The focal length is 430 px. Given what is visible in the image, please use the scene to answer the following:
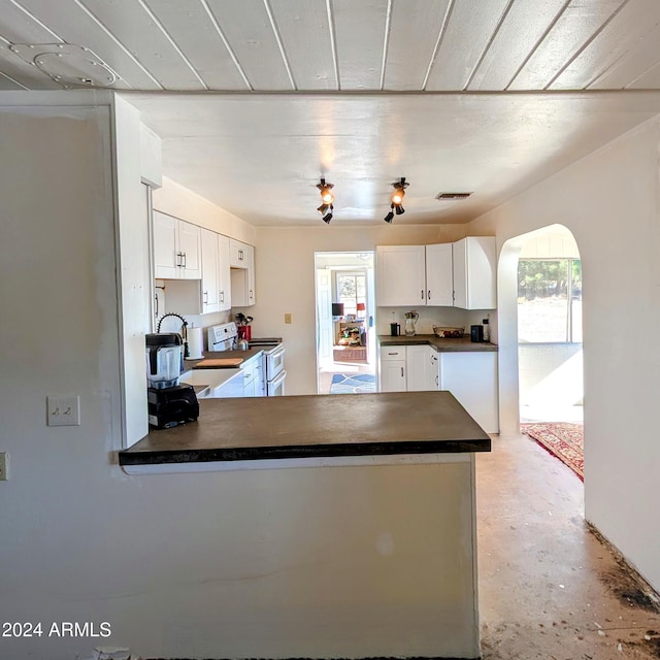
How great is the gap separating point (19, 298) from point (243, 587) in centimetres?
138

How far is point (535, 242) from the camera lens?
208 inches

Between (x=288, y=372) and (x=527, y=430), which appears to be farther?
(x=288, y=372)

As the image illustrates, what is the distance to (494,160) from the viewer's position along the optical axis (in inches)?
104

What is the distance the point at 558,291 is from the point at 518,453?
2.39 metres

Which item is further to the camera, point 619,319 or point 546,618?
point 619,319

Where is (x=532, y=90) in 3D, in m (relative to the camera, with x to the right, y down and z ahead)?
(0.78, -0.92, 1.66)

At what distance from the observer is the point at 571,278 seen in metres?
5.29

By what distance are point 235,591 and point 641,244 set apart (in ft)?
7.93

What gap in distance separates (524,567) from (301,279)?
3.92 meters

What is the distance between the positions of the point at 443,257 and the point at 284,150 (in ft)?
9.95

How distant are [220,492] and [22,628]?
908mm

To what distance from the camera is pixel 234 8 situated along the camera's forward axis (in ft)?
3.81

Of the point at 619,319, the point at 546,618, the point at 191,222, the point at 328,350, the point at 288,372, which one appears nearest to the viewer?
the point at 546,618

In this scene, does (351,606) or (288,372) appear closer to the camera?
(351,606)

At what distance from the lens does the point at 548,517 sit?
2.84 meters

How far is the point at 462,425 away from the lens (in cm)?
179

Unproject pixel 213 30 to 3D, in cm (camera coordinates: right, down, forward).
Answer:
(-33, -86, 125)

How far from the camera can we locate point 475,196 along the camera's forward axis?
147 inches

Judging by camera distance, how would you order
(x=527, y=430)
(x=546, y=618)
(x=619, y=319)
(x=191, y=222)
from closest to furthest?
(x=546, y=618) → (x=619, y=319) → (x=191, y=222) → (x=527, y=430)

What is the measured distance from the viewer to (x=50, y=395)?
1604mm

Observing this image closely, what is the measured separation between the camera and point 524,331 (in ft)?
17.8

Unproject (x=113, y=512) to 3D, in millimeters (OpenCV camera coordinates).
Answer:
(-818, 689, 1638)
